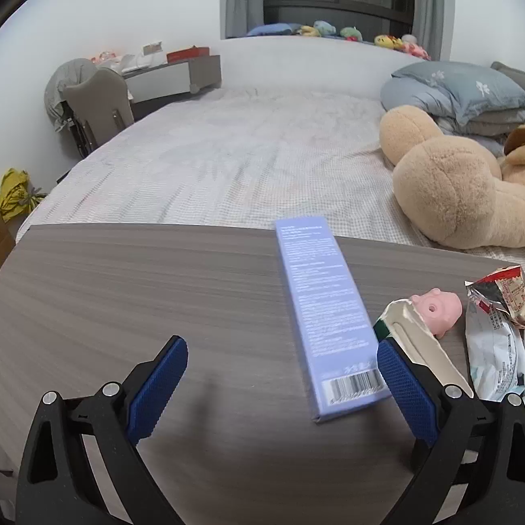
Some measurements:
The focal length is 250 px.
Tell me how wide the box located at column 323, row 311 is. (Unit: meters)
0.044 m
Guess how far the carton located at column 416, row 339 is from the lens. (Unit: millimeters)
130 mm
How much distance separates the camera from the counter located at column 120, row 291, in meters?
0.190 m
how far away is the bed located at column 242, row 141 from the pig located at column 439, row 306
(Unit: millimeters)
656 mm
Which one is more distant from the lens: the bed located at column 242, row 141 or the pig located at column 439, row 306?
the bed
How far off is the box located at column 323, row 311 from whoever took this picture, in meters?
0.149 m
